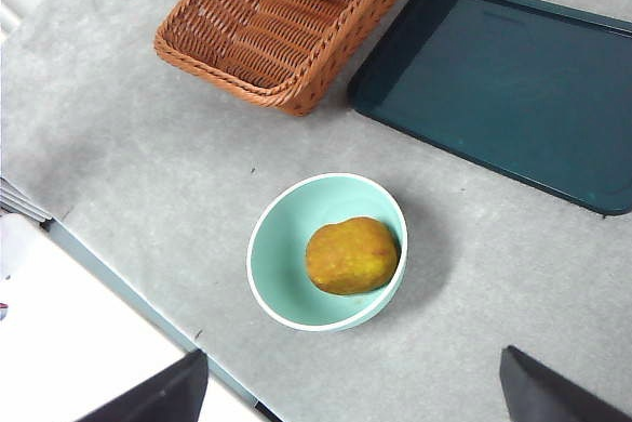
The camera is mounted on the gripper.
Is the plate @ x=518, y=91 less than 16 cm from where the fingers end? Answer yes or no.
No.
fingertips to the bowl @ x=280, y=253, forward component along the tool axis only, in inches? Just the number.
9.9
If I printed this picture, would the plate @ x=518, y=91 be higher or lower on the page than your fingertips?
Higher.
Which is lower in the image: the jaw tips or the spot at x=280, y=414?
The spot at x=280, y=414.
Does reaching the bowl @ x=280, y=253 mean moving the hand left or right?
left
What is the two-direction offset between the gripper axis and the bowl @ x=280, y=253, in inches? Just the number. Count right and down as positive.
[-2.3, 2.8]
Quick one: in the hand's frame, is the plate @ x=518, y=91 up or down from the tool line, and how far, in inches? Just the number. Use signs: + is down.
-1.8
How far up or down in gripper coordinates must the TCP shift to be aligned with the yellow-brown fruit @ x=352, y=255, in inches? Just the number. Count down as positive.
2.3
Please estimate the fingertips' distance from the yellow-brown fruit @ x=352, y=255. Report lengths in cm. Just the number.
22.4
